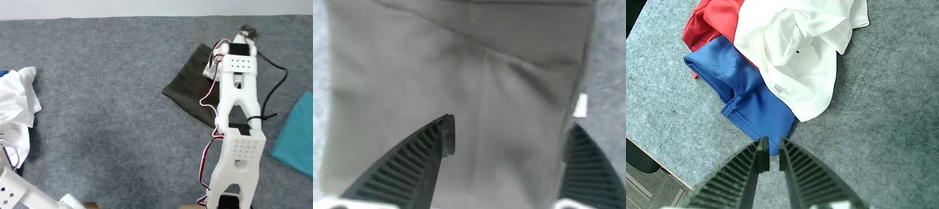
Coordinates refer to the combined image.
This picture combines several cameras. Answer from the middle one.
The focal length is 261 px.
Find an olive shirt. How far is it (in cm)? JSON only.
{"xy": [456, 57], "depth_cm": 15.9}
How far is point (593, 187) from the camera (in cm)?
8.2
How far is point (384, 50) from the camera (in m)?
0.166
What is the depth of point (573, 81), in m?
0.151
